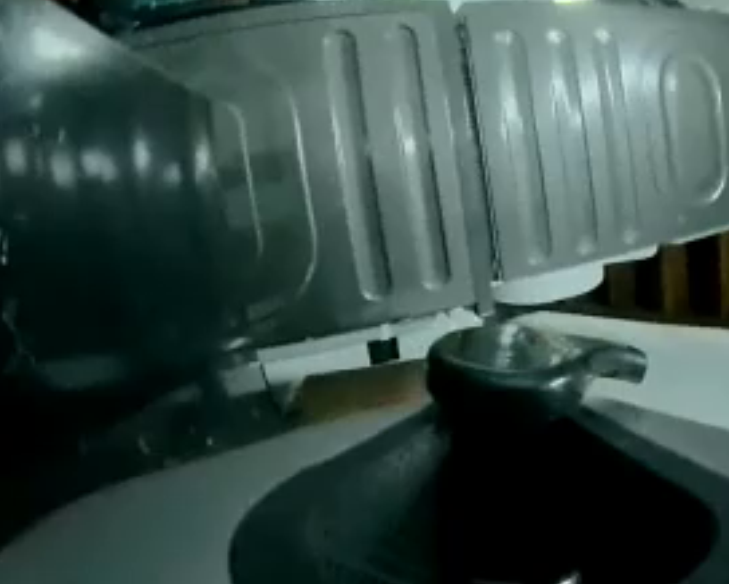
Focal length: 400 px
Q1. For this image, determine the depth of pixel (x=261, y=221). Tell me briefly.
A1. That's 0.610 m.

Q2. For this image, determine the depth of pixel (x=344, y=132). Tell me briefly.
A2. That's 0.577 m.

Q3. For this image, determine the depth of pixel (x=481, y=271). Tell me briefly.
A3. That's 0.631 m.

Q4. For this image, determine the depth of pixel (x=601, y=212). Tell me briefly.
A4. That's 0.603 m.

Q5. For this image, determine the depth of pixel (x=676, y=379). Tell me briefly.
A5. That's 1.373 m.

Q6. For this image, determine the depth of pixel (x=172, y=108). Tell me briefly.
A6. That's 0.564 m.

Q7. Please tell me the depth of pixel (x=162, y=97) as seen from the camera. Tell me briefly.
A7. That's 0.559 m.

